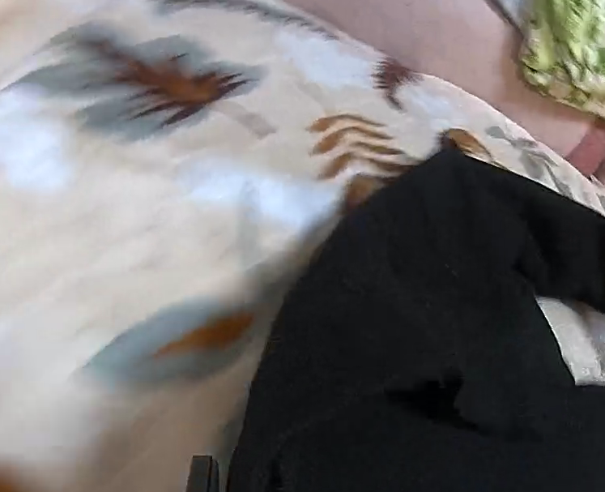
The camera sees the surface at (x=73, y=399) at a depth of 146 mm.
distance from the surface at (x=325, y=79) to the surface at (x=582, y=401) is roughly 307 mm
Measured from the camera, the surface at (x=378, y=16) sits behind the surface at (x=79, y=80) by 323 mm.
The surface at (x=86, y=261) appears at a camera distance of 181 mm.
